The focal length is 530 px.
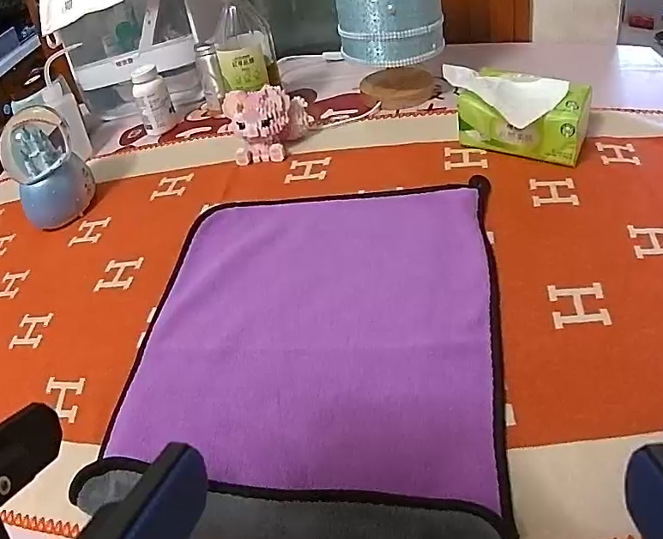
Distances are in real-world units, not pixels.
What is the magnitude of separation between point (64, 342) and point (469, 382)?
1.219ft

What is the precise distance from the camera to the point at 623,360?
1.087 ft

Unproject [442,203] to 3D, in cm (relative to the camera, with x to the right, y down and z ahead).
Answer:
(10.2, -6.2, 47.9)

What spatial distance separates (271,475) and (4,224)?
1.937 ft

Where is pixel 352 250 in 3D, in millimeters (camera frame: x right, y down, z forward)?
(18, -17, 461)

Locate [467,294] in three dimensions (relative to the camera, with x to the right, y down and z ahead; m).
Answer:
(0.105, 0.019, 0.398)

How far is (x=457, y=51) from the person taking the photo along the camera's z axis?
0.78m

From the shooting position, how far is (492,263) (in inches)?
16.42

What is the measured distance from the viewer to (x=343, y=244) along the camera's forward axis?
1.532ft

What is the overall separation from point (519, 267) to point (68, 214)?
0.52 meters

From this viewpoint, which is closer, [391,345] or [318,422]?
[318,422]

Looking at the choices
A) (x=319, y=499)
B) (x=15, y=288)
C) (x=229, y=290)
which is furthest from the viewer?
(x=15, y=288)

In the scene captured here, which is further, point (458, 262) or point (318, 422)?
point (458, 262)

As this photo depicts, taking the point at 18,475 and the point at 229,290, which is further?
the point at 229,290

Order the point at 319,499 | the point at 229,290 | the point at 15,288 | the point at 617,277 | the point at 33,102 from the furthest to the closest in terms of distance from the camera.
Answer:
the point at 33,102 → the point at 15,288 → the point at 229,290 → the point at 617,277 → the point at 319,499

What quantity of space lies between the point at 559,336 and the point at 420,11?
41.3 cm

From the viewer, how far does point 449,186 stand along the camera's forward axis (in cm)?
49.0

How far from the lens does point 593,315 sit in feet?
1.20

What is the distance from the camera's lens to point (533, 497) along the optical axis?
278 mm

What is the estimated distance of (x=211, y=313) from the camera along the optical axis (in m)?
0.44

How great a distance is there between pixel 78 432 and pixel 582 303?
41.9 cm

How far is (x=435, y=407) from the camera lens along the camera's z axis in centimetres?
33.6

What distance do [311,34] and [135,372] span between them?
690 mm
